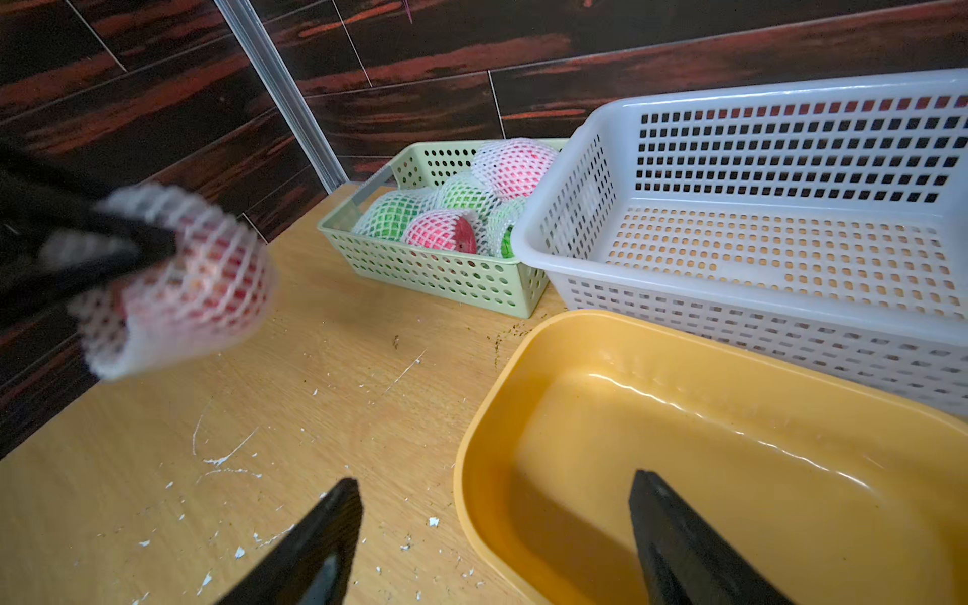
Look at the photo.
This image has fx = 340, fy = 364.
Input: Robot, how far are your fingertips from the yellow tub at column 681, row 335, in centimetres? Just the number.
Output: 17.6
Input: sideways move needed to align with the green basket at column 440, row 278, in centimetres? Just the number. Positive means left.
Output: 5.7
Input: Tell me whether the jaws would still fall short of the green basket at column 440, row 278 once pushed 20 centimetres along their axis.
Output: Yes
